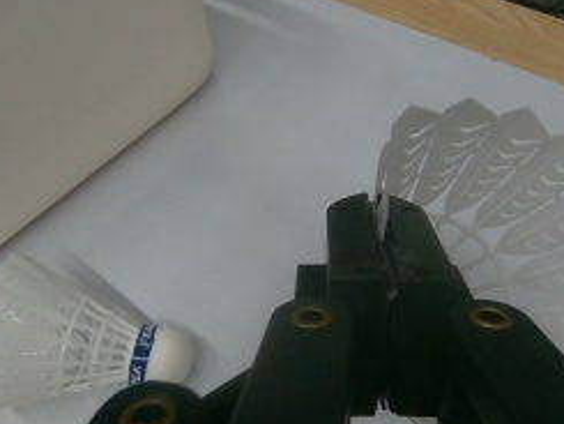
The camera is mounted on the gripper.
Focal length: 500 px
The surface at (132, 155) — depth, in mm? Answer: Depth: 299 millimetres.
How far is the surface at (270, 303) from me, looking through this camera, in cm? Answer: 23.4 centimetres.
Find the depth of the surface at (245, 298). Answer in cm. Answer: Approximately 23.8 centimetres.
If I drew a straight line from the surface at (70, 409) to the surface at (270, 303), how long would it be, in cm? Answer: roughly 9.4 centimetres
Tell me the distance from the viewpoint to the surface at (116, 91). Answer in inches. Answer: Its depth is about 10.4 inches.
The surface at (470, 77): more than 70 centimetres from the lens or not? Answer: Nope
